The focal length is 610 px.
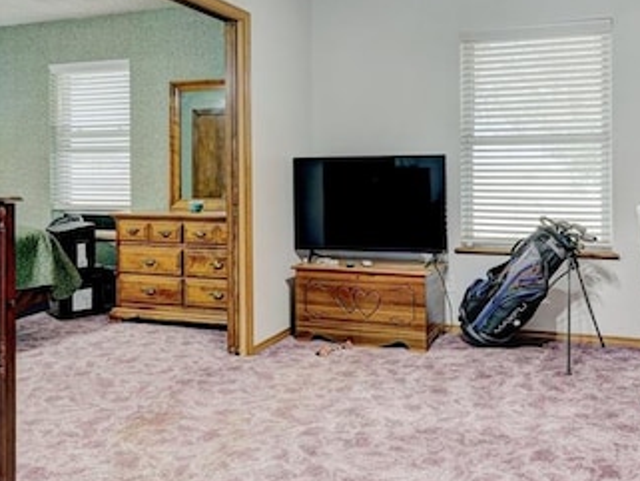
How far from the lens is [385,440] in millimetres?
2701

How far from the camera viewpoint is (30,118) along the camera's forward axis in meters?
5.99

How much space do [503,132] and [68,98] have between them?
13.1 ft

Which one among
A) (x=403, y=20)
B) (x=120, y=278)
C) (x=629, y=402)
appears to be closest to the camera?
(x=629, y=402)

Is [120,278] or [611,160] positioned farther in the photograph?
[120,278]

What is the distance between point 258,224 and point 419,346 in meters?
1.32

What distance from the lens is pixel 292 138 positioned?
4.44 m

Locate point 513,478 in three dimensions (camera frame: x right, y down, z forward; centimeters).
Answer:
(74, 89, 231)

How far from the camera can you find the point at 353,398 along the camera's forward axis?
321 centimetres

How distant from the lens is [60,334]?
4749mm

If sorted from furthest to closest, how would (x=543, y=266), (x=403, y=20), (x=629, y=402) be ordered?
(x=403, y=20)
(x=543, y=266)
(x=629, y=402)

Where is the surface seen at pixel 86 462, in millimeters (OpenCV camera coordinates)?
(-910, 873, 2712)

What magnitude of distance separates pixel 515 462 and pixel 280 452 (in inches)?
37.9

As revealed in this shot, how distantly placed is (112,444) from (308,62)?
293 cm

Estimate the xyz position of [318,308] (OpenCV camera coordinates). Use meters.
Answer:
(0.01, 0.45, 4.28)

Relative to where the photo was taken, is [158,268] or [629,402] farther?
[158,268]

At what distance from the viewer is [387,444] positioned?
2661mm

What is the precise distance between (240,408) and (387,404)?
73 cm

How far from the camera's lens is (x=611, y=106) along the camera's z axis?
3.69 metres

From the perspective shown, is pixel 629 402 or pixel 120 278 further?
pixel 120 278

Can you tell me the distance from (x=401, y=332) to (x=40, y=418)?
201cm

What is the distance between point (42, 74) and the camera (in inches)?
231

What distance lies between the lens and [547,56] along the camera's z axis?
3.86 meters
